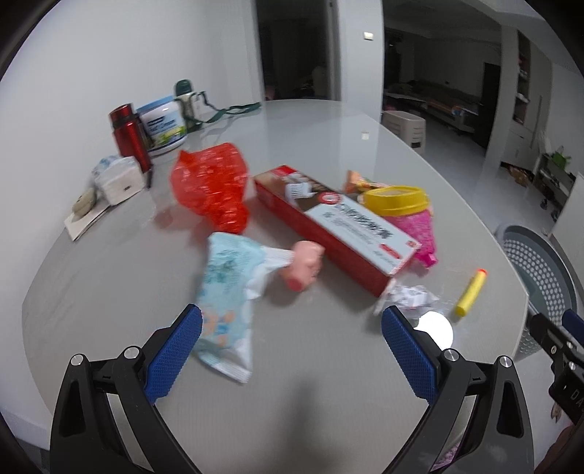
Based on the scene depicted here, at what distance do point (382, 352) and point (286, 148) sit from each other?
419 mm

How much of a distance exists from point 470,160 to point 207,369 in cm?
350.4

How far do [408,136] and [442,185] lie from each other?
1397 millimetres

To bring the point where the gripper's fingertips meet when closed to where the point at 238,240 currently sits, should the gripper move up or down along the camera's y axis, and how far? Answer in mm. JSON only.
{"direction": "up", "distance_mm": 38}

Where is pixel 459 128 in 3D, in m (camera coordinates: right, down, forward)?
(3.163, -2.200, 2.926)

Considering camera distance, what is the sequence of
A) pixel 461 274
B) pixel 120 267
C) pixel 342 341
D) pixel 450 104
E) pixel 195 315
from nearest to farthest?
1. pixel 195 315
2. pixel 342 341
3. pixel 461 274
4. pixel 120 267
5. pixel 450 104

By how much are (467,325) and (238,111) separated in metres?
0.97

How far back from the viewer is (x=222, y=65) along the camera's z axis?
1.48m

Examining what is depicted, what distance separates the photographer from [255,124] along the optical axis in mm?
620

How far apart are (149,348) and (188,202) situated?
0.719 feet

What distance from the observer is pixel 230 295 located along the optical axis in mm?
151

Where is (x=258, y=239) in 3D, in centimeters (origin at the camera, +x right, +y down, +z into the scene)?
(-3.7, -0.5, 25.0)

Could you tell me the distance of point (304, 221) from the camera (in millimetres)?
225

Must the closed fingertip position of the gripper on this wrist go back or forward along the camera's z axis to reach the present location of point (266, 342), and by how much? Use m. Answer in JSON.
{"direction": "forward", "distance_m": 0.036}

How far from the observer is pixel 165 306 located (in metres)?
0.19

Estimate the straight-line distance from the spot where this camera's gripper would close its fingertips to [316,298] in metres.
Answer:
0.07

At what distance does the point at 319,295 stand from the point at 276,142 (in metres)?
0.40

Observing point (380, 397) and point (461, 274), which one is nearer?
point (380, 397)

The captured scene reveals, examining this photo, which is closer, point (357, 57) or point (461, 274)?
point (461, 274)

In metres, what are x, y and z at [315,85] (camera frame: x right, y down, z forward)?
(0.384, -2.639, 3.020)

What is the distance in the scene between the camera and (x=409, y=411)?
4.47 inches

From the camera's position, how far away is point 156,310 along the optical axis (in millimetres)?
188

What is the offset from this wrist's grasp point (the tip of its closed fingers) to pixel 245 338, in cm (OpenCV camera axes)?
(-3.3, 3.3, 1.8)

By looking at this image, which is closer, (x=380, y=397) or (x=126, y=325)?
(x=380, y=397)

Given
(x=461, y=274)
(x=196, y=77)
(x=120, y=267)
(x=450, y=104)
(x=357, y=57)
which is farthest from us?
(x=450, y=104)

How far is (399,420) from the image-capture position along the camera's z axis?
110 millimetres

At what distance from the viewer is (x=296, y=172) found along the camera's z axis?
28.0 cm
